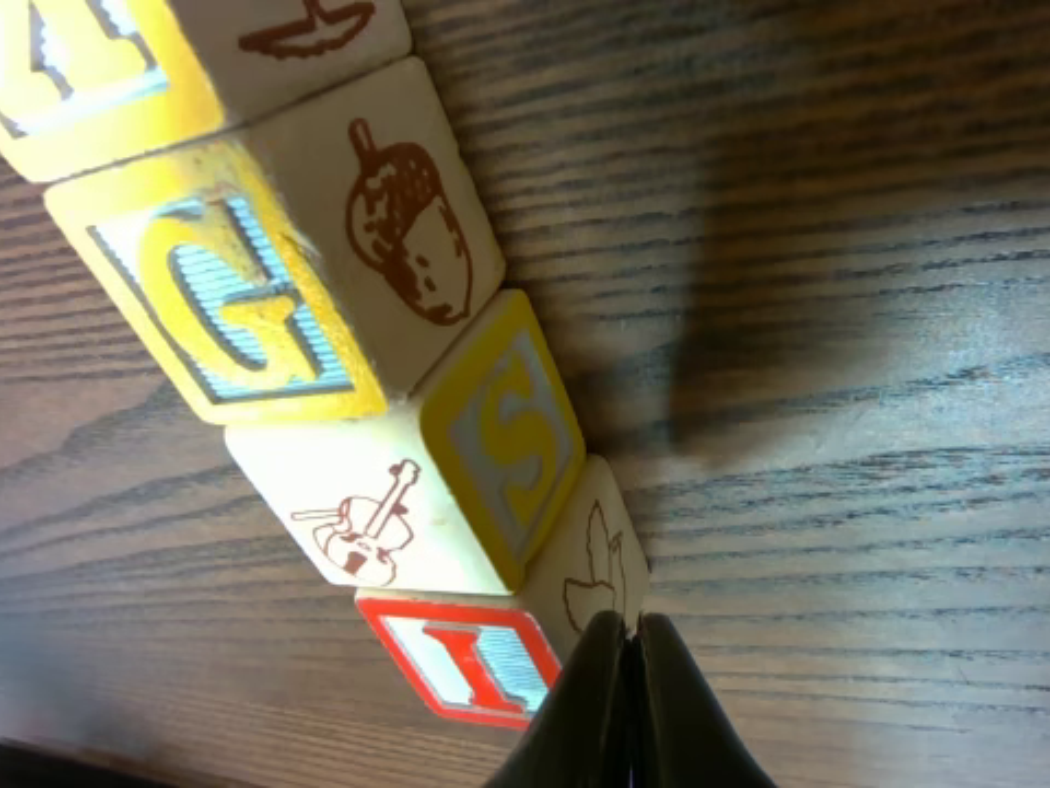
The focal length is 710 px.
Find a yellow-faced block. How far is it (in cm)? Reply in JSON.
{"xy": [287, 244], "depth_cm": 6.7}
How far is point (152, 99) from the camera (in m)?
0.061
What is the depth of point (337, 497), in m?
0.088
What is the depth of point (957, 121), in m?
0.071
